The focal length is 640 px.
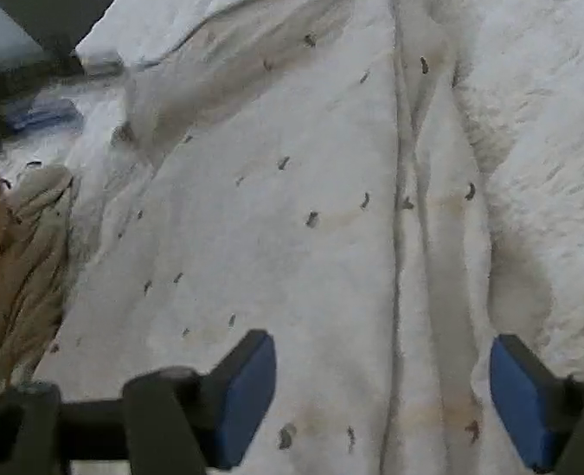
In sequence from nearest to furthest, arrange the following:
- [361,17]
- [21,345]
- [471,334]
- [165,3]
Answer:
[471,334], [361,17], [21,345], [165,3]

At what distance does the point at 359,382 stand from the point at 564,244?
0.083m

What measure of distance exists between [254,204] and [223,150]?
6.3cm

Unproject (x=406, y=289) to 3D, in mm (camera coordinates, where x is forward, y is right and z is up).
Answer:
(222, 40, -18)

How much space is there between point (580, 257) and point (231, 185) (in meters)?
0.192

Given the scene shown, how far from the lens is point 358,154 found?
28.0 cm

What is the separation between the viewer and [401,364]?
0.205 m

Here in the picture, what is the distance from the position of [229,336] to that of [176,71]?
222mm

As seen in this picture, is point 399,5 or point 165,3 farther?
point 165,3

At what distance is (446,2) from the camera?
1.125 feet

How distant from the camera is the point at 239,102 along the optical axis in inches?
15.15

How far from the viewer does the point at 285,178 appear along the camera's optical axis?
1.008 feet

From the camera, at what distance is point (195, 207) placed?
1.144 ft

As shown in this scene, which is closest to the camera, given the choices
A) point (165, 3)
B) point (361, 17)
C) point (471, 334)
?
point (471, 334)

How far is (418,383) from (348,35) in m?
0.212

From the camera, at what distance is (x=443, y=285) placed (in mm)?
220

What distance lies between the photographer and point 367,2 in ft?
1.112

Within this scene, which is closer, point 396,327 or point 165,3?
point 396,327

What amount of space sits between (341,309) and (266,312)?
3.9cm

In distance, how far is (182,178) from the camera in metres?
0.377

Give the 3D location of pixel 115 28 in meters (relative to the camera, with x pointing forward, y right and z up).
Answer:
(1.013, -0.304, 0.345)

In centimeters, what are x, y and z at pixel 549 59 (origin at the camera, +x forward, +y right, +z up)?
(25.7, 11.2, 7.8)
